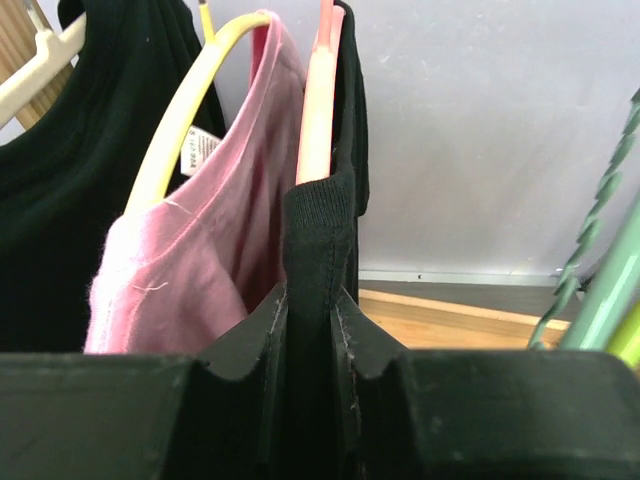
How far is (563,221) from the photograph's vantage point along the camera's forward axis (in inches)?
23.47

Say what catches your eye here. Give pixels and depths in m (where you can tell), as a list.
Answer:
- yellow hanger (184, 109)
- pink shirt (189, 270)
- black tee (318, 220): 0.125 m
- pink hanger (318, 90)

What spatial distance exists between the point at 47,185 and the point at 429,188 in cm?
47.0

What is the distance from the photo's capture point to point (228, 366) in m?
0.07

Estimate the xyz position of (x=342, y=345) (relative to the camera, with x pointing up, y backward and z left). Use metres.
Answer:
(-0.022, -0.085, -0.006)

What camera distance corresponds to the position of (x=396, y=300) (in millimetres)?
610

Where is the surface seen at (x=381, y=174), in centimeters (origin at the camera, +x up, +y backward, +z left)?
(9.6, -54.1, -9.2)

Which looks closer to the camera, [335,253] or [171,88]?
[335,253]

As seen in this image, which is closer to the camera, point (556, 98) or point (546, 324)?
point (556, 98)

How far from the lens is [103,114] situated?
0.24 meters

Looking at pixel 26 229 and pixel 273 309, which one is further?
pixel 26 229

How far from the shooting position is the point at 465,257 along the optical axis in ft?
2.23

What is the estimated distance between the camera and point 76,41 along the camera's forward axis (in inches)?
8.62

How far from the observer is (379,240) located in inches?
25.71

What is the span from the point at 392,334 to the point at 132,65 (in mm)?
510

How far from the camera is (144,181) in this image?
142 mm

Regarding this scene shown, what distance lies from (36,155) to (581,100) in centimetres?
51.7

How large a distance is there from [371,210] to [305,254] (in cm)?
48.9
